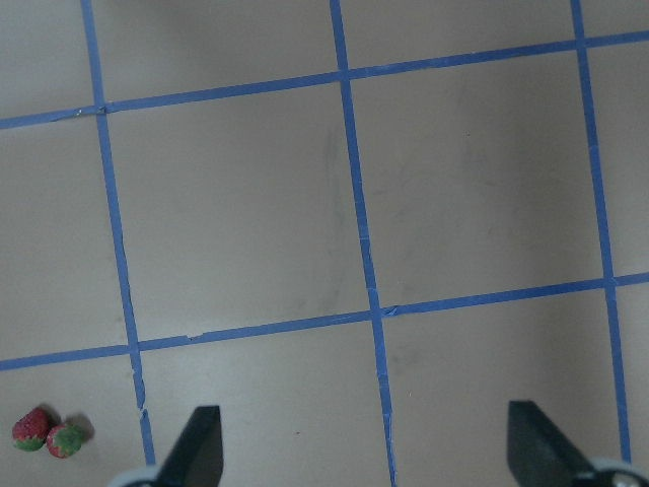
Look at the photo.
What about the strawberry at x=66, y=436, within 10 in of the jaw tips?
no
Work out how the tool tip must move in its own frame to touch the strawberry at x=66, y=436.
10.4 in to the left, then 6.1 in down, then 10.7 in forward
